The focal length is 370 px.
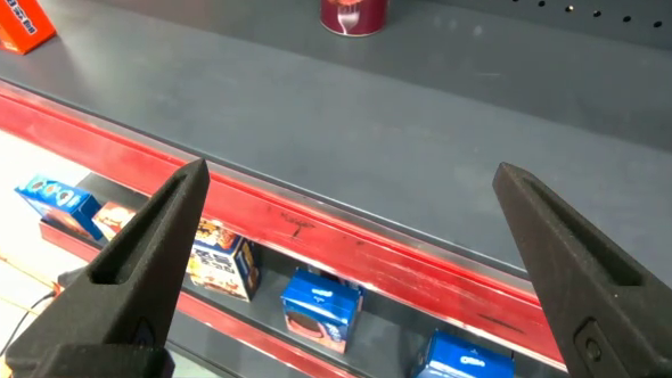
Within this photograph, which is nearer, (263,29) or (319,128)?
(319,128)

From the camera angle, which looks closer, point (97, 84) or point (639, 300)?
point (639, 300)

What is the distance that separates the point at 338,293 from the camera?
519 millimetres

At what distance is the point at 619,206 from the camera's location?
24.8cm

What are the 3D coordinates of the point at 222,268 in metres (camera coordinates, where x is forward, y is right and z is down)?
(0.517, -0.158, 0.110)

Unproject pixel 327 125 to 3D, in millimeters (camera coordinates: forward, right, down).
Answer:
(294, -7, -50)

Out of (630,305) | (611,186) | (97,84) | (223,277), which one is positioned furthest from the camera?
(223,277)

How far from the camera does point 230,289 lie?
22.23 inches

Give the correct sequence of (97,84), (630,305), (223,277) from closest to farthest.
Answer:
(630,305)
(97,84)
(223,277)

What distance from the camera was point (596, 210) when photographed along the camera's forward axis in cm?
24.6

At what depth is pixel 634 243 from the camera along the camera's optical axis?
0.231m

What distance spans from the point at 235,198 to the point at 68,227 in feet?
1.802

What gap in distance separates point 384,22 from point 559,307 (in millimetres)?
354

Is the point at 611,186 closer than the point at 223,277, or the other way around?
the point at 611,186

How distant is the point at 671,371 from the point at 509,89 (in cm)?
30.3

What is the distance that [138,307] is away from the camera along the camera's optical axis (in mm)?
73

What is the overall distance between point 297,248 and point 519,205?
7.39 inches

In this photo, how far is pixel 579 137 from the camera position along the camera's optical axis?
28.8 cm

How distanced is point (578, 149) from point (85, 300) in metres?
0.314

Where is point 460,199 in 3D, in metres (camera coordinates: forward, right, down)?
(0.251, 0.083, 0.007)

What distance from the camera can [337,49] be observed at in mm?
358

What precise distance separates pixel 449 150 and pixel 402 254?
9.1 cm

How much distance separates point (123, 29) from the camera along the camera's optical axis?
0.364m
